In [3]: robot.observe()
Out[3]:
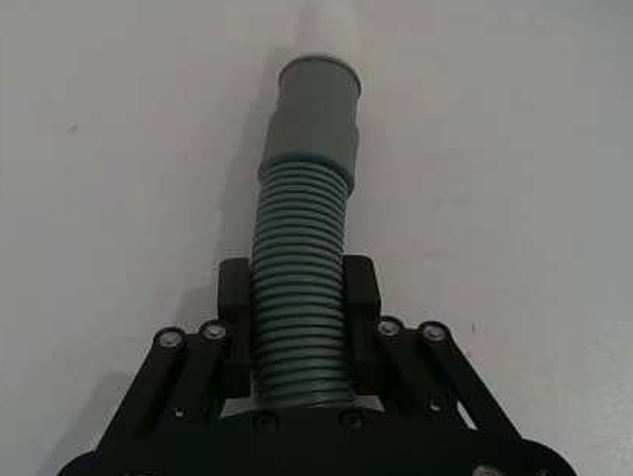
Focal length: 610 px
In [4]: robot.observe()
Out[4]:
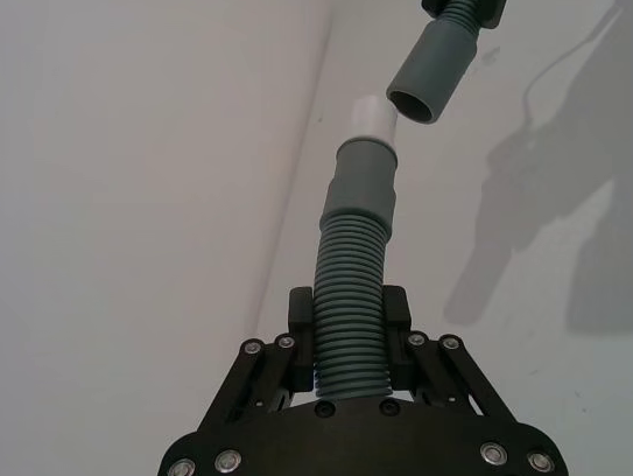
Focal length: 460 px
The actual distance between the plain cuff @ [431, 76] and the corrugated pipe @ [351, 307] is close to 10.6 centimetres.
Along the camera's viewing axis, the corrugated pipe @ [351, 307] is 14.4 centimetres out.
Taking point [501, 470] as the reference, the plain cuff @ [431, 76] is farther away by 10.0 centimetres.
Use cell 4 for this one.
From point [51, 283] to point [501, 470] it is 44.7 centimetres.
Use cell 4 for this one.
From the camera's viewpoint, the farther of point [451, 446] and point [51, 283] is point [51, 283].
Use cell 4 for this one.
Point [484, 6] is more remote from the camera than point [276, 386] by 7.0 centimetres.
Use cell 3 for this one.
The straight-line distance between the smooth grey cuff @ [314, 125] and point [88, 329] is 7.6 centimetres.
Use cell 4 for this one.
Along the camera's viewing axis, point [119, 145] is 49.6 centimetres out.
